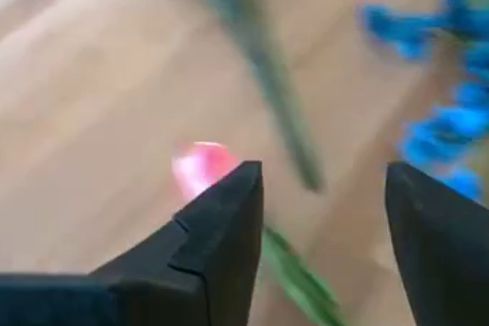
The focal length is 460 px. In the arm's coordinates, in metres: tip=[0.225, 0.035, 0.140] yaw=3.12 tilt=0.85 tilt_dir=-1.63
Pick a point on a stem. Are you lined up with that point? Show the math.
Stem: pixel (306, 287)
Spot straight below the gripper: (294, 281)
Offset right in the picture ~ 0.007 m
Offset up in the picture ~ -0.003 m
Picture right, in the arm's axes = (cos(yaw), sin(yaw)) = (cos(3.12), sin(3.12)) = (-1.000, 0.022)
Picture up, in the arm's axes = (-sin(yaw), cos(yaw)) = (-0.022, -1.000)
Move = offset right * picture right + offset up * picture up = 0.007 * (-1.000, 0.022) + (-0.003) * (-0.022, -1.000) = (-0.007, 0.003) m
Target = tip + move = (0.225, 0.035) + (-0.007, 0.003) = (0.218, 0.038) m
Distance to move = sqrt((-0.007)**2 + 0.003**2) = 0.008 m
Lined up (within 0.02 m)? 0.008 < 0.02, so yes
